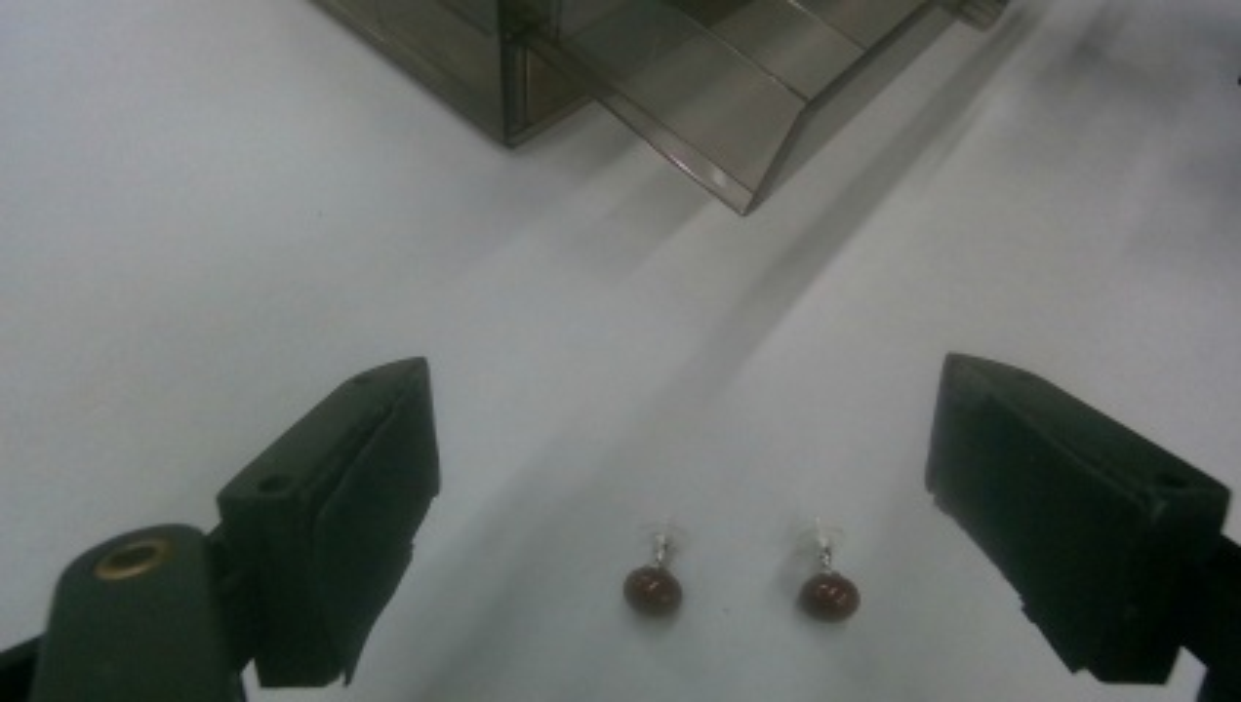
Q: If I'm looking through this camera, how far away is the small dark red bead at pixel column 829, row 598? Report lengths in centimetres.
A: Around 12.4 centimetres.
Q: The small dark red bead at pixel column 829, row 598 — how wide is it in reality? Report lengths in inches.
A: That'd be about 0.4 inches.
